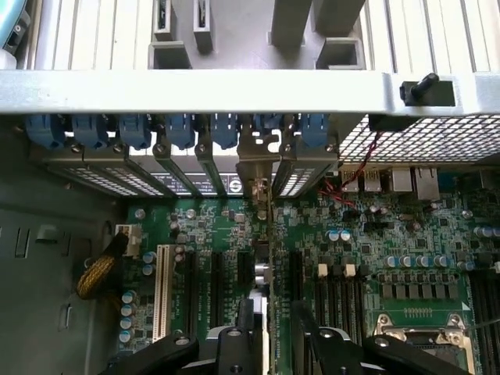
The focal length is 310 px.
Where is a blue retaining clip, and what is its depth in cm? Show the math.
Location: (180, 129)
Edge pixels: (166, 132), (194, 130)
Size in the image = √((194 − 166)² + (132 − 130)²) = 28 px
Actual size ≈ 1.2 cm
Depth = focal length × actual size / size in the image = 310 × 1.2 / 28 = 13.3 cm
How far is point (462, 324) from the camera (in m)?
0.235
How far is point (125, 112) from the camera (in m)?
0.108
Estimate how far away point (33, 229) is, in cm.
15.2
